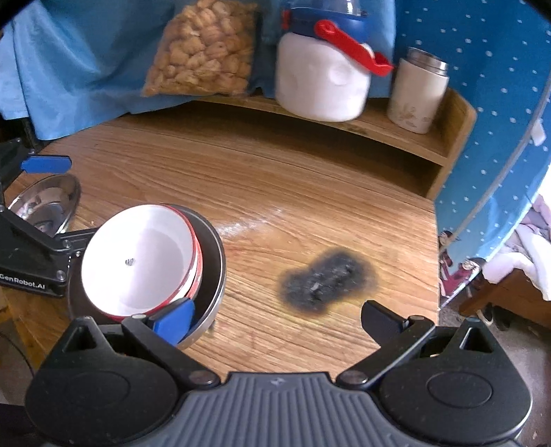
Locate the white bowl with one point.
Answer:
(142,256)

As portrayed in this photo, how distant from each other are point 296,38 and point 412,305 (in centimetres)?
29.2

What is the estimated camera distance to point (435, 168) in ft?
0.96

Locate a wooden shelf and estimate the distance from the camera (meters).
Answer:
(397, 134), 0.283 meters

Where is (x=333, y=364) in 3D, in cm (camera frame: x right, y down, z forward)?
(4.3, 10.4, 16.8)

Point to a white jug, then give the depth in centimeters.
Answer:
(321, 78), 23.5 centimeters

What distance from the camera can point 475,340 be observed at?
64 millimetres

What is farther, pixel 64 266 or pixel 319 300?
pixel 319 300

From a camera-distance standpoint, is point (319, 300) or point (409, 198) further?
point (409, 198)

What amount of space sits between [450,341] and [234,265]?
18.7 cm

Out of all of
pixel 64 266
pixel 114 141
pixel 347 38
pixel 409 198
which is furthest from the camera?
pixel 114 141

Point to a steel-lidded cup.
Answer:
[415,95]

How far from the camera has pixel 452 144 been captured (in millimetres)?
250

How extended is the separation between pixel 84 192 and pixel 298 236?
0.29 m

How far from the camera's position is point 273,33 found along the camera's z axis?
10.64 inches

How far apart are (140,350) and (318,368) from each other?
141mm

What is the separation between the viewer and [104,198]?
0.27 metres

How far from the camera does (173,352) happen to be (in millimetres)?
64

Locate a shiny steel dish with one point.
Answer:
(48, 203)

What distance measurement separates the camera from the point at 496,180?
284 mm

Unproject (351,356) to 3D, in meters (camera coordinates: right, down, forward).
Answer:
(0.058, 0.101, 0.172)

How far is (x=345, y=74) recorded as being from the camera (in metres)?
0.23
